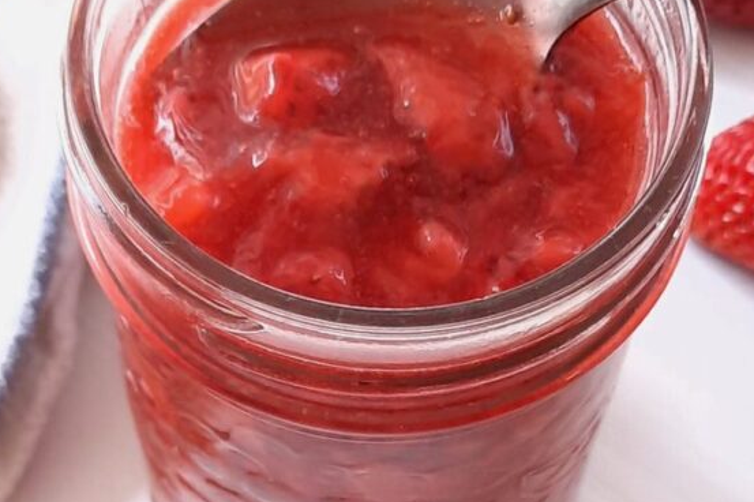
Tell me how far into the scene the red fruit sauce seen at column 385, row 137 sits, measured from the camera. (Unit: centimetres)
26.7

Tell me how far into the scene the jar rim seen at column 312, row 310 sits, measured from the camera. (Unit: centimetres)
23.8

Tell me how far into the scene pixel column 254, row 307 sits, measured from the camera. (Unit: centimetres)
24.1

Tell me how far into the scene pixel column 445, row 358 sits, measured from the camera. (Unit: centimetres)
24.4

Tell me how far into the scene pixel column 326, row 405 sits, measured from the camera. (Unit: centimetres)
25.1

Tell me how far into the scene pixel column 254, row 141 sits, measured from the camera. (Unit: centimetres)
26.7

